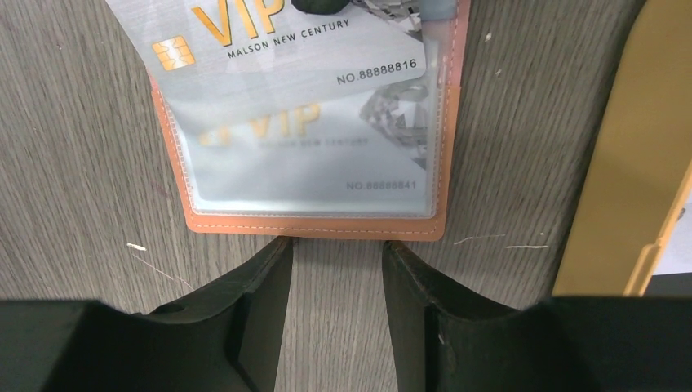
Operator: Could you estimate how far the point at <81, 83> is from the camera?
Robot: The point at <81, 83> lies at roughly 0.124 meters from the camera.
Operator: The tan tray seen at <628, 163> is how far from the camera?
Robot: From the look of it, the tan tray seen at <628, 163> is 0.100 meters from the camera.
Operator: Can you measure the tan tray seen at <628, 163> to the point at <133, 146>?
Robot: The segment joining the tan tray seen at <628, 163> and the point at <133, 146> has a length of 0.166 meters.
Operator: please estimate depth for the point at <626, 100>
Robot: Relative to the camera, the point at <626, 100> sits at a depth of 0.101 meters.
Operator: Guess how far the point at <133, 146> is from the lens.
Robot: The distance between the lens and the point at <133, 146> is 0.135 meters.
